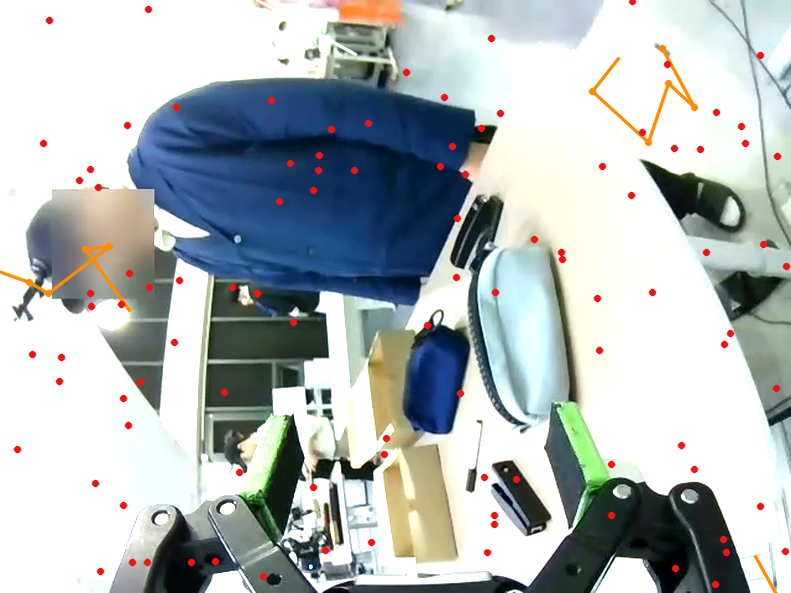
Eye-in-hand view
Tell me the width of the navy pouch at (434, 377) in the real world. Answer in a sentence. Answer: The span of the navy pouch at (434, 377) from edge to edge is 101 mm.
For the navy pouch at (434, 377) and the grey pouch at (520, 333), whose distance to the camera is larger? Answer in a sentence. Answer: Comparing the navy pouch at (434, 377) with the grey pouch at (520, 333), the object at greater depth is the navy pouch.
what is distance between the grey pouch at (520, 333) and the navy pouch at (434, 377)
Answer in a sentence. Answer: Between the grey pouch at (520, 333) and the navy pouch at (434, 377), the distance is 303 mm.
